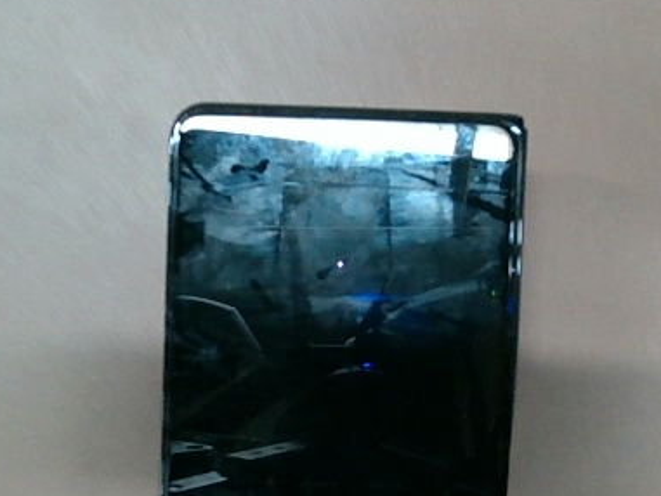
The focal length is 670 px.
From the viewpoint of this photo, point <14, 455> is 6 in away.
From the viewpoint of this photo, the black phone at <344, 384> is 5 in away.
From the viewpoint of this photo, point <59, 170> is 6 in away.
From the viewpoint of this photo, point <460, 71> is 6 in away.
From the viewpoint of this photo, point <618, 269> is 6 in away.
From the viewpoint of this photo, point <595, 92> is 6 in away.
